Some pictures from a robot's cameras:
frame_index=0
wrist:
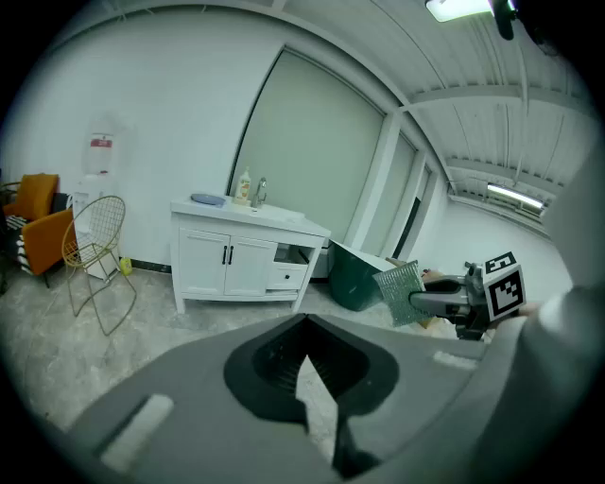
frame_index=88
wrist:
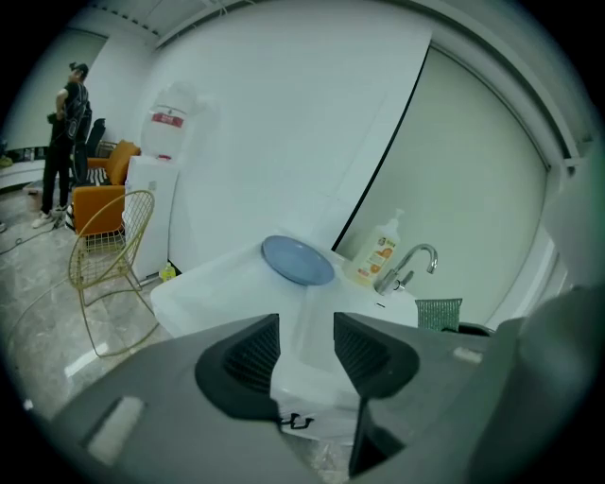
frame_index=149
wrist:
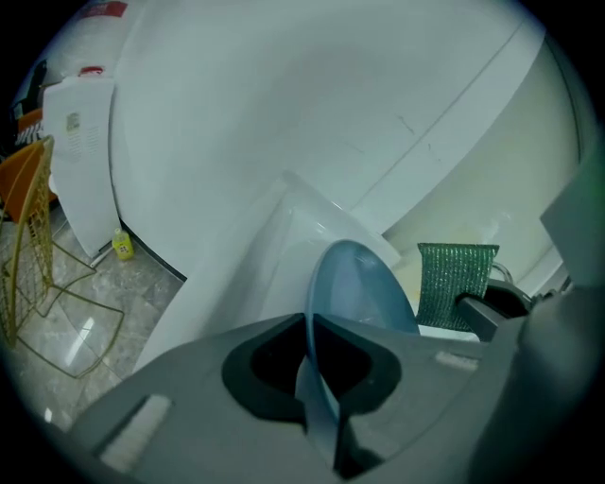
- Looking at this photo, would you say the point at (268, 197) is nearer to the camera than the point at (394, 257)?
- yes
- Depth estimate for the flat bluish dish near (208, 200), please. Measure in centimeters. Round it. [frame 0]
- 84 centimetres
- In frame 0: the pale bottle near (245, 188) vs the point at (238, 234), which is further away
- the pale bottle near (245, 188)
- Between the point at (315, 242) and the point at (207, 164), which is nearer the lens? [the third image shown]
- the point at (315, 242)
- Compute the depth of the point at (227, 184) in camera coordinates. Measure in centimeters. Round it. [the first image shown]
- 106 centimetres
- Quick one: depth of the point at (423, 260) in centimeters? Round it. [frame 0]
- 320 centimetres
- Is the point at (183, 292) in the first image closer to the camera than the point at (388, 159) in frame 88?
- no
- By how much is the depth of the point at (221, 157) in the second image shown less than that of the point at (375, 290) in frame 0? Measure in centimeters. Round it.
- 72 centimetres
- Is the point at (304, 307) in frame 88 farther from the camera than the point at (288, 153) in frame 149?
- yes
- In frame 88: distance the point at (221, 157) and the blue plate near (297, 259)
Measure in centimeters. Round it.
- 65 centimetres
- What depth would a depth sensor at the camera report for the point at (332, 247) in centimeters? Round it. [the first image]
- 148 centimetres
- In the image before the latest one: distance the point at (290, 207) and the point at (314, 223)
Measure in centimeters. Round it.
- 12 centimetres
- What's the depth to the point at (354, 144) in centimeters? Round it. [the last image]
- 21 centimetres
